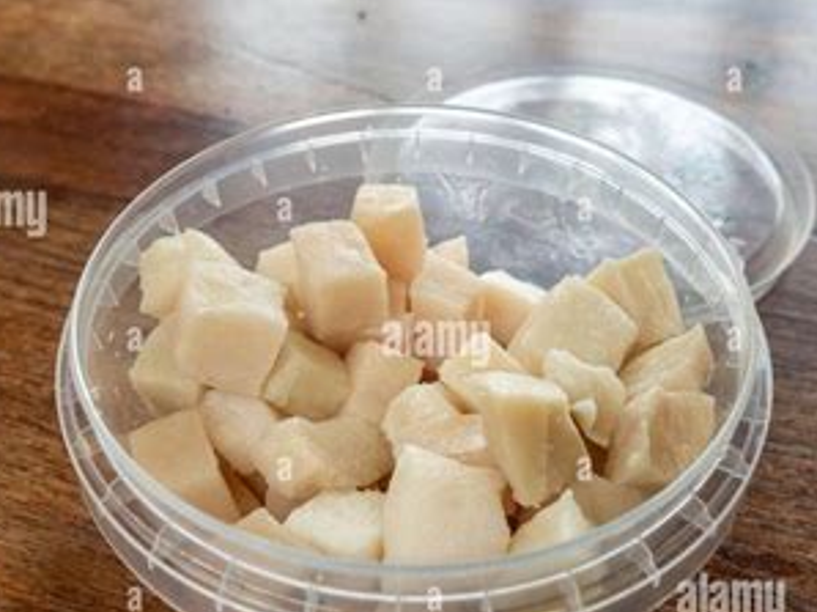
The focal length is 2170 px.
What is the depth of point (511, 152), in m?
0.411
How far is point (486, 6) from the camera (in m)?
0.518
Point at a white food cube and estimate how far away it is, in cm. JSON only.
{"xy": [574, 327], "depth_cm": 36.8}
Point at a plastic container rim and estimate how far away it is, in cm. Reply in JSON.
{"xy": [415, 116], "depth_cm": 40.8}
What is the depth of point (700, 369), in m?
0.369
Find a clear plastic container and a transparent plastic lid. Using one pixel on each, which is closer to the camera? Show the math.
Clear plastic container: pixel (371, 602), depth: about 33.0 cm
Transparent plastic lid: pixel (678, 155), depth: about 46.2 cm
Comparison: 33.0 < 46.2
Closer: clear plastic container
